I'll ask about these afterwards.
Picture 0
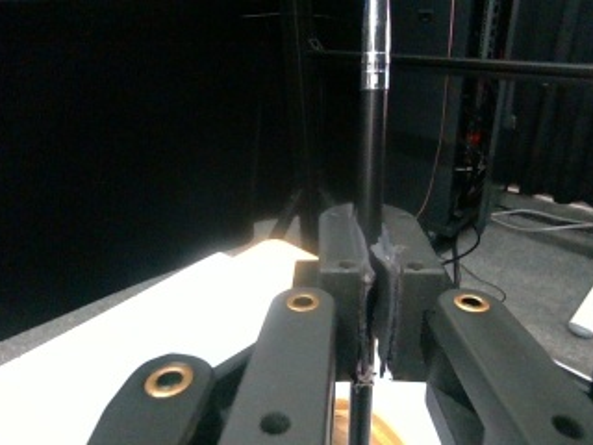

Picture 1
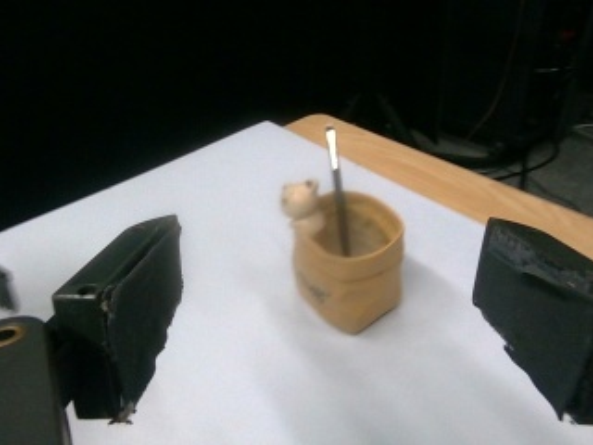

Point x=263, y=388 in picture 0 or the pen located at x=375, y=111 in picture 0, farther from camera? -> The pen located at x=375, y=111 in picture 0.
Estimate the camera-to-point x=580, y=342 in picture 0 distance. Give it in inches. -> 45.5 inches.
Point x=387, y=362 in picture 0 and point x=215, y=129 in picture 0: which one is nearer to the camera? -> Point x=387, y=362 in picture 0.
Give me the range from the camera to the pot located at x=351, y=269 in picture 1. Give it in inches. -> 9.8 inches.
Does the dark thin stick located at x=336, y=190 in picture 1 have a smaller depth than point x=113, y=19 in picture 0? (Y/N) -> Y.
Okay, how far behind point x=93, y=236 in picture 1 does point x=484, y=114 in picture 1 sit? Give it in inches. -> 41.7 inches.
